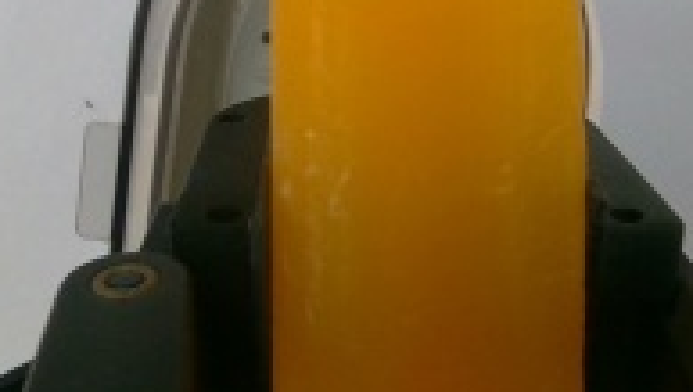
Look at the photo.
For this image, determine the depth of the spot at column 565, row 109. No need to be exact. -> 3 inches
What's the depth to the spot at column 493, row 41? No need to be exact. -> 3 inches
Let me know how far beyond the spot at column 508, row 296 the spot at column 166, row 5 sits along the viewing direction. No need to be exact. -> 3 inches
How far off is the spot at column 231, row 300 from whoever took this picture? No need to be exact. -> 3 inches
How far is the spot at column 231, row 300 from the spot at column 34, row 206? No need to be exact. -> 5 inches
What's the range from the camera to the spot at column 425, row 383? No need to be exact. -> 3 inches
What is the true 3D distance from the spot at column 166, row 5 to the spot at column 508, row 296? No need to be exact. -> 4 inches
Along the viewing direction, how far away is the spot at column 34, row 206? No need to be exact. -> 8 inches
